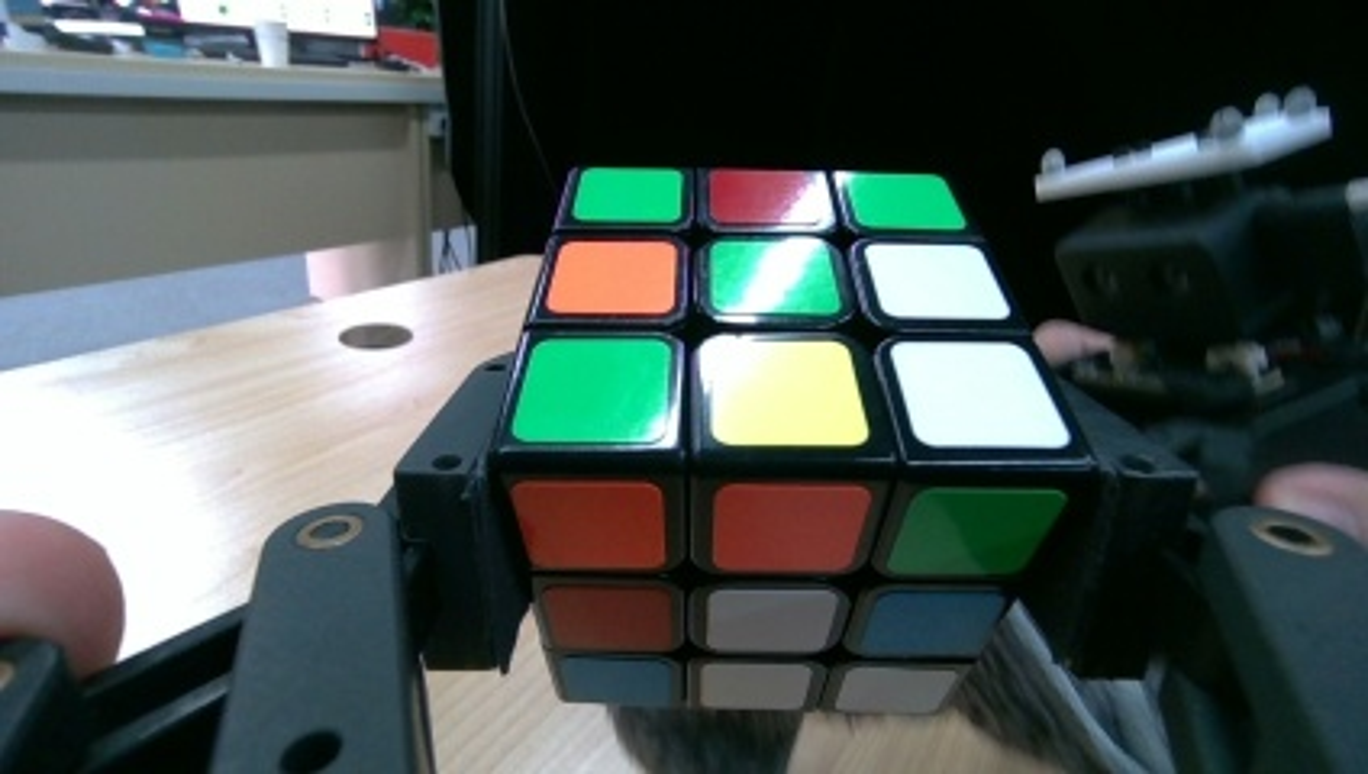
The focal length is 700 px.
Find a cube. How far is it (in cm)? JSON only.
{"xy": [782, 485], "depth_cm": 7.1}
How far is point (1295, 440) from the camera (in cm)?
13.6
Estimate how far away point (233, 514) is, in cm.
31.0
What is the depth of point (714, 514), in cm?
7.4
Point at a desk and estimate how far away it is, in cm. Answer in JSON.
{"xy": [195, 146], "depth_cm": 140.7}
